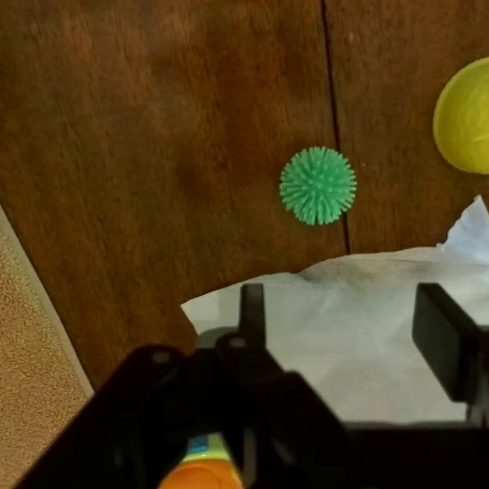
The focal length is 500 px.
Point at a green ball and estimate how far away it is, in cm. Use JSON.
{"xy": [317, 178], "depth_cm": 26.7}
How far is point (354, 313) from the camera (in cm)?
28.0
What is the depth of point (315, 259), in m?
0.288
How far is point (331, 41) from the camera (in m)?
0.246
